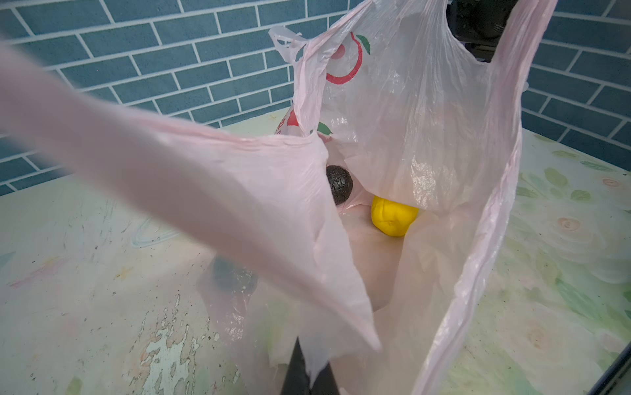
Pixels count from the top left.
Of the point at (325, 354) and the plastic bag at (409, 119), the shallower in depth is the point at (325, 354).
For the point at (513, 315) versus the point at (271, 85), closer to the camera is the point at (513, 315).
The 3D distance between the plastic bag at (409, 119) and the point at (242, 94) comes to 51.0 cm.
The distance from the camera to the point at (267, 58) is 57.4 cm.
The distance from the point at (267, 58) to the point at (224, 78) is 12.1 cm.
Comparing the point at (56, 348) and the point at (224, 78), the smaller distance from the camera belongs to the point at (56, 348).
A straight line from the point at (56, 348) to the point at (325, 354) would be 36.7 cm long.
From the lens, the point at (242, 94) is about 59.7 cm away.
